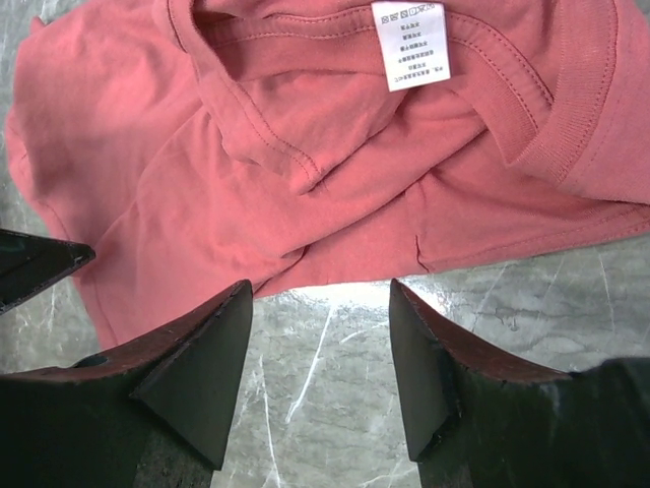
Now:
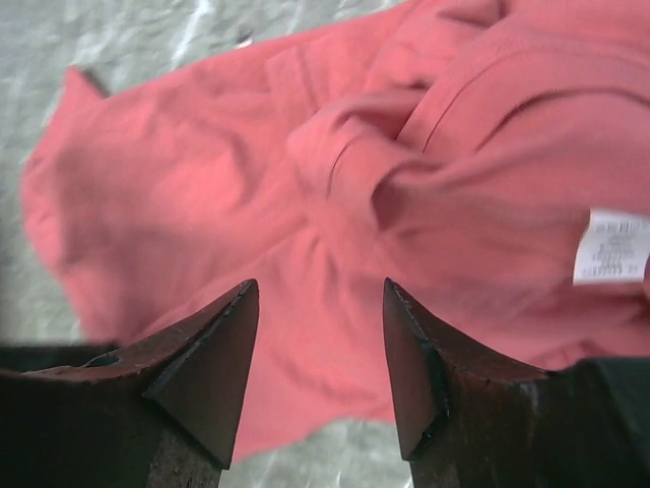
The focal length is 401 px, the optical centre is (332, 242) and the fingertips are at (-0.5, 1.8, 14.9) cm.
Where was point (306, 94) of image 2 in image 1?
out of view
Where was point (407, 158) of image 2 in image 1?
out of view
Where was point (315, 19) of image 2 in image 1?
out of view
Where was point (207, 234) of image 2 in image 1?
[134, 134]
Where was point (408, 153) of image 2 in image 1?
out of view
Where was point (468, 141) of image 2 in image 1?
out of view
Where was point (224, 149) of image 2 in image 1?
[140, 56]
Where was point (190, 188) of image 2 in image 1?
[121, 99]
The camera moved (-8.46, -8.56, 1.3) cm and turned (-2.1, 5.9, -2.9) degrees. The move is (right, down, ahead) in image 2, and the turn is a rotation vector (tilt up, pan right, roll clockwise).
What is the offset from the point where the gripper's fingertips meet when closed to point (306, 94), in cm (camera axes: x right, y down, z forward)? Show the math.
In image 1: out of view, so can't triangulate
Estimated depth ≈ 22.2 cm
Right of the camera = (x − centre x) × depth / focal length = (306 − 332) × 22.2 / 401 = -1.4 cm
Down from the camera = (y − centre y) × depth / focal length = (94 − 242) × 22.2 / 401 = -8.2 cm
From the fingertips = (right, down, depth) − fingertips = (-1.4, -8.2, 22.2) − (-0.5, 1.8, 14.9) = (-0.9, -10.0, 7.3) cm
Would closing now pinch that exact spot? no
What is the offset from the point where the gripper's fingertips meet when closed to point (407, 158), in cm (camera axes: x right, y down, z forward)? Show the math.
In image 1: out of view, so can't triangulate
Estimated depth ≈ 13.8 cm
Right of the camera = (x − centre x) × depth / focal length = (407 − 332) × 13.8 / 401 = 2.6 cm
Down from the camera = (y − centre y) × depth / focal length = (158 − 242) × 13.8 / 401 = -2.9 cm
From the fingertips = (right, down, depth) − fingertips = (2.6, -2.9, 13.8) − (-0.5, 1.8, 14.9) = (3.1, -4.7, -1.1) cm
Would closing now pinch that exact spot? no
